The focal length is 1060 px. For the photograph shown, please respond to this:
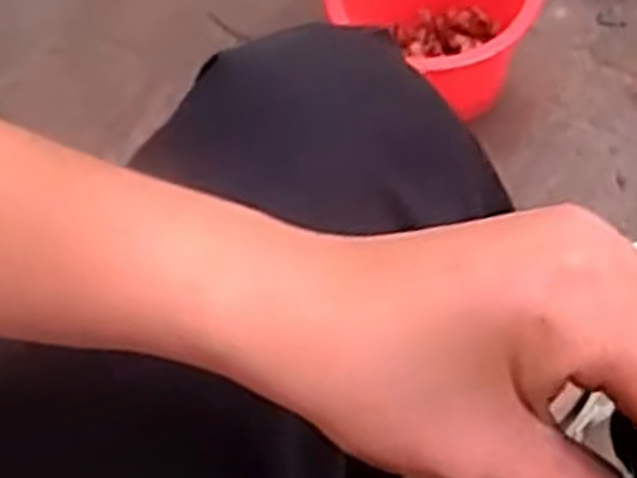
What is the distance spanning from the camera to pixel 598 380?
22.5 cm

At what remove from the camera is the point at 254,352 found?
0.843 ft

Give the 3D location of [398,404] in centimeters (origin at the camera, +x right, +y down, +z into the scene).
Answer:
(1.9, 3.8, 24.3)

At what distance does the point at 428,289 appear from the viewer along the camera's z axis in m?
0.240

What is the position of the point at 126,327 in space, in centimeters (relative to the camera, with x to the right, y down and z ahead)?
(-4.7, 2.3, 27.5)

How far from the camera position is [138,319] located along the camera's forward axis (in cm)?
27.1

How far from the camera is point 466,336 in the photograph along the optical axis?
23.3cm

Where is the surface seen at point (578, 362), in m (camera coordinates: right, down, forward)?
(0.056, 0.027, 0.222)

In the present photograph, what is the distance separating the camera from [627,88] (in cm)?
96.4

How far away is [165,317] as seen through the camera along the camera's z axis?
267 mm

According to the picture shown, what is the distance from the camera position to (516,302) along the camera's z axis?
0.228 meters

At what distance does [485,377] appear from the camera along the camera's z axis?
9.18 inches
